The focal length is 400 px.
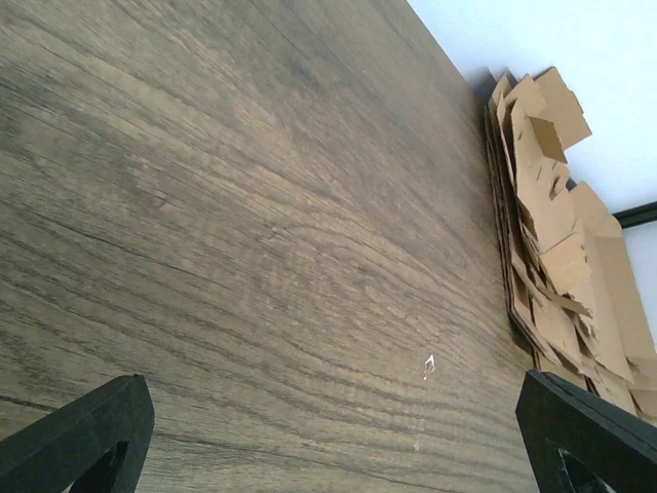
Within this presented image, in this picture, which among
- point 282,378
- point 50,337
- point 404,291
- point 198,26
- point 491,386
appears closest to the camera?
point 50,337

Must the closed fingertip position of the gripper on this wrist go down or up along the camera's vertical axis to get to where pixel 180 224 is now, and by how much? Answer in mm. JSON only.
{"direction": "up", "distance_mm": 46}

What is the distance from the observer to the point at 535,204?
1.985 feet

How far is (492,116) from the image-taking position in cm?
55.5

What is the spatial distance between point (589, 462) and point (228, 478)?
0.457 feet

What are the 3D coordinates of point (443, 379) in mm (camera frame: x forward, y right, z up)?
(303, 84, -98)

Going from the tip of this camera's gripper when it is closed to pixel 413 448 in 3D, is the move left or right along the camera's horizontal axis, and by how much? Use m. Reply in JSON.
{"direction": "right", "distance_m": 0.051}

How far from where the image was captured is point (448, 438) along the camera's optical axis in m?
0.285

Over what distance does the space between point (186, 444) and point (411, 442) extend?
0.503 feet

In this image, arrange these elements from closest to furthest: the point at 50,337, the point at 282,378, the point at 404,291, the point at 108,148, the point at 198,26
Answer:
the point at 50,337 → the point at 108,148 → the point at 282,378 → the point at 198,26 → the point at 404,291

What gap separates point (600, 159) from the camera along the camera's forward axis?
74.5cm

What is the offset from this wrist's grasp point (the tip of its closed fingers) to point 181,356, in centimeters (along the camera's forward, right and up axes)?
(6.8, -6.2, -0.9)

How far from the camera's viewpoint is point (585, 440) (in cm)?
7.0

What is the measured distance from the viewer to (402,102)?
0.397 meters

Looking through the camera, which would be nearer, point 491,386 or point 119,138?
point 119,138

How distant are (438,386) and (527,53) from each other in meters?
0.516

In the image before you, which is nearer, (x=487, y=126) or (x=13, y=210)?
(x=13, y=210)

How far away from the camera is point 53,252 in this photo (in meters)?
0.140

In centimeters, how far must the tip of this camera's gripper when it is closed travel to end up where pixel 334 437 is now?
13.0

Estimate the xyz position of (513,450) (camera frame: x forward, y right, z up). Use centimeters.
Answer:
(35.6, 16.2, -17.9)

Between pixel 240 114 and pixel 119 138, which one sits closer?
pixel 119 138

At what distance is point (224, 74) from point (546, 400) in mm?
221

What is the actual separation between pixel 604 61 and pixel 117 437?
72.6 centimetres

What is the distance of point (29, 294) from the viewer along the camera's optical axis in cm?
13.1

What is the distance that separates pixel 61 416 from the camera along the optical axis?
0.227 ft

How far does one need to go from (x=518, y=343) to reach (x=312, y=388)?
314 millimetres

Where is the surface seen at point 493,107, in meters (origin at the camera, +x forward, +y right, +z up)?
(0.555, 0.223, 0.198)
